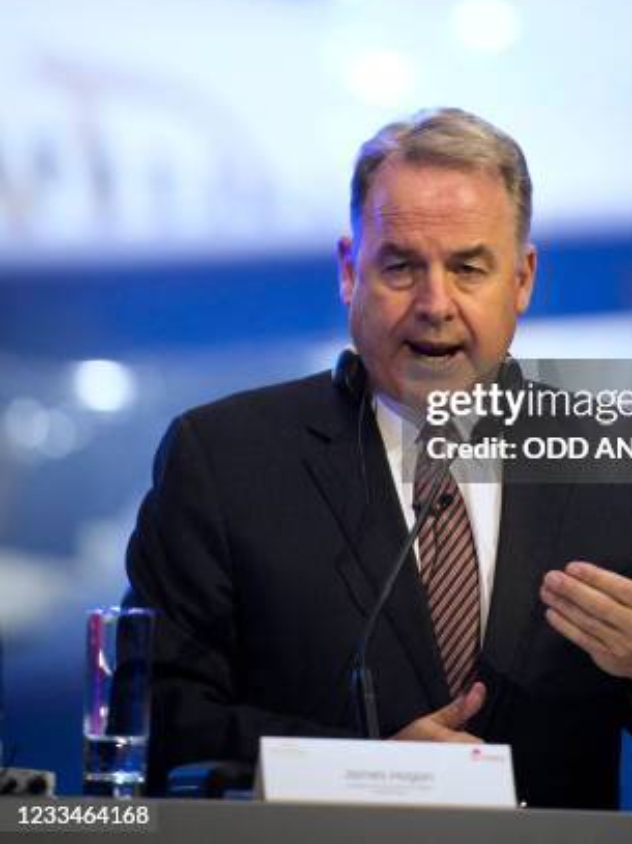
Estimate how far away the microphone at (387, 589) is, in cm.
451.2
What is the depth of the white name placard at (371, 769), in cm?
356.6
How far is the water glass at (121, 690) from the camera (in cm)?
422.3
